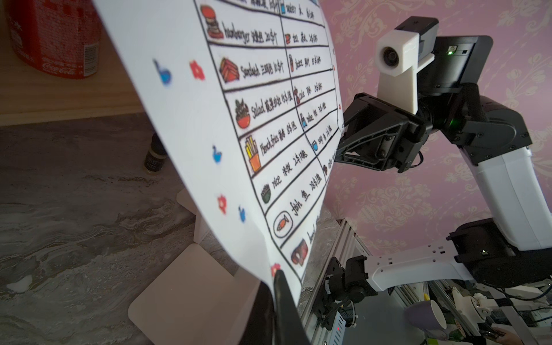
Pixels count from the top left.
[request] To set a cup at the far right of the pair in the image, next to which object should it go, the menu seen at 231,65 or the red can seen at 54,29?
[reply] The menu.
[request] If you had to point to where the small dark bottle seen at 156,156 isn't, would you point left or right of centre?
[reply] Right.
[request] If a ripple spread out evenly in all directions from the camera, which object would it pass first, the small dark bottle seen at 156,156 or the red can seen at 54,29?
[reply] The red can.
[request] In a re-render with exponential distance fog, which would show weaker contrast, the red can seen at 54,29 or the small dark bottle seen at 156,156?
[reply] The small dark bottle.
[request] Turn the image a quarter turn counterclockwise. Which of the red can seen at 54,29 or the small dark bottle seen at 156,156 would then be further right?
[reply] The small dark bottle.
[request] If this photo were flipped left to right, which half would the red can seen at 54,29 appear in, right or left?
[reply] Right.
